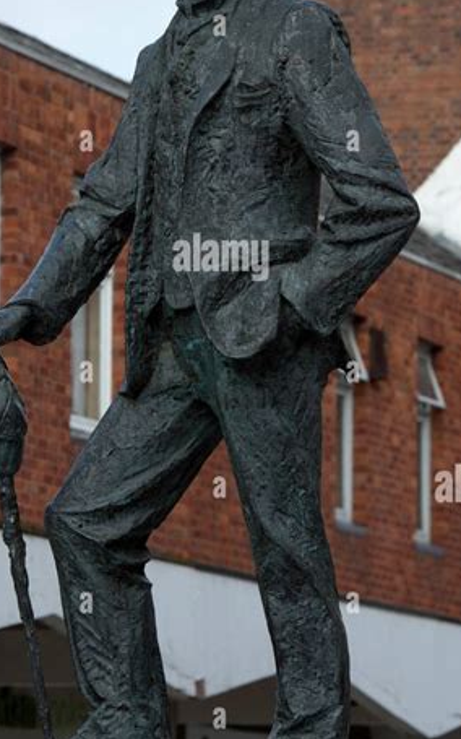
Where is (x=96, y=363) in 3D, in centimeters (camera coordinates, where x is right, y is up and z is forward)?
(-103, 5, 2791)

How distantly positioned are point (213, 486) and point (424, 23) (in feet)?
51.9

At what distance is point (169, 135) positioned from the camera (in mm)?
9333

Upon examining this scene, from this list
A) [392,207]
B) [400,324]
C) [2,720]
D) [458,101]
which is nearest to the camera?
[392,207]

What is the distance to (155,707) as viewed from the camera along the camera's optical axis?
922 cm

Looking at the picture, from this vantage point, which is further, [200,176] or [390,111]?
[390,111]

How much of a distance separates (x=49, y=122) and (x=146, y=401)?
1791 cm

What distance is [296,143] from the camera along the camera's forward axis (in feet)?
30.2

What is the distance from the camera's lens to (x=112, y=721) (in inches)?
360

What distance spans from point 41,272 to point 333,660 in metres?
1.27

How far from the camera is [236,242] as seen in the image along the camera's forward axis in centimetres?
912

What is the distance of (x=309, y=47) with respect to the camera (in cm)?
914

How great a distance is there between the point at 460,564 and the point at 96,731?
91.5ft

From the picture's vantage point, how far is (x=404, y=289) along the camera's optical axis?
116 feet

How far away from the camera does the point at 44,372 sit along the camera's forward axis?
26.8m

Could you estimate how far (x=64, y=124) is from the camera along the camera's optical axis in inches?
1075

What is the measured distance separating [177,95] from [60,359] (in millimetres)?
17794

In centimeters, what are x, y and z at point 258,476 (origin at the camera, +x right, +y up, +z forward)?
(7, -27, 915)

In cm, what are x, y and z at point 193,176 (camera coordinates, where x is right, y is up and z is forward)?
(-9, 49, 921)

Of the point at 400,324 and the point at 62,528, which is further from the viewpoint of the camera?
the point at 400,324

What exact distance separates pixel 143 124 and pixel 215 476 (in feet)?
66.0

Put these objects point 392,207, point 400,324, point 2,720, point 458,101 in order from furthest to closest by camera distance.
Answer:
point 458,101, point 400,324, point 2,720, point 392,207

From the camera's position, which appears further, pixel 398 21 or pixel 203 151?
pixel 398 21
